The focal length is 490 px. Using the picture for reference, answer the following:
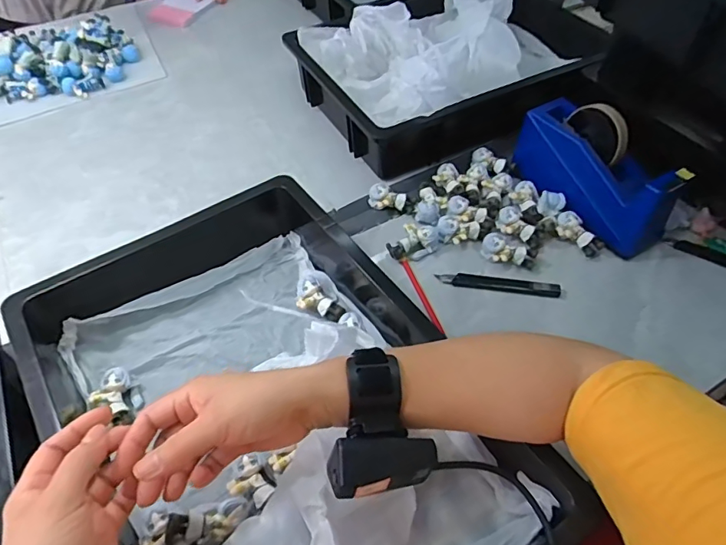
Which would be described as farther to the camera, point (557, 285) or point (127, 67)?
point (127, 67)

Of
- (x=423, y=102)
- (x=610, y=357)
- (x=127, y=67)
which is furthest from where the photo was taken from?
(x=127, y=67)

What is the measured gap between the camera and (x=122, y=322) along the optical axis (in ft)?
1.71

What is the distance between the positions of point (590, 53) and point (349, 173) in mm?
359

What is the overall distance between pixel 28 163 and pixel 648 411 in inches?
32.26

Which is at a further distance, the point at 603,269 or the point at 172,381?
the point at 603,269

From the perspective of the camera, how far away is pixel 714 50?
0.46 m

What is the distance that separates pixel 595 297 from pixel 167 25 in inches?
35.61

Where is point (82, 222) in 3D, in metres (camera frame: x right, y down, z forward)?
(-0.366, -0.066, 0.641)

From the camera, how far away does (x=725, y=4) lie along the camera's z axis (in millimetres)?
415

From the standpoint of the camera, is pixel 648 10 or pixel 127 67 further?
pixel 127 67

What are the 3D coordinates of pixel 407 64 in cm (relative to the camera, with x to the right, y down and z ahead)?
(5.7, -26.8, 63.4)

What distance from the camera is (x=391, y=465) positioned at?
1.055 ft

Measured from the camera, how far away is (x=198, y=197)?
66.0cm

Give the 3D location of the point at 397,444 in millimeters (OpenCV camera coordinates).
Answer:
(23, 115, 327)

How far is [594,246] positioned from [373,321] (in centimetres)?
26.6

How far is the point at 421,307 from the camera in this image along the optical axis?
54.9 centimetres

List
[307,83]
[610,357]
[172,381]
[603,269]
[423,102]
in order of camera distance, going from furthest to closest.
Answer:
[307,83] → [423,102] → [603,269] → [172,381] → [610,357]

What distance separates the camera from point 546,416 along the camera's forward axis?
33.7 cm

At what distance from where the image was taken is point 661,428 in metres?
0.28

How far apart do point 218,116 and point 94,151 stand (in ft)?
0.62

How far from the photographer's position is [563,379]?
33.6 centimetres

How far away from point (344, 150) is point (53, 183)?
41.1 centimetres
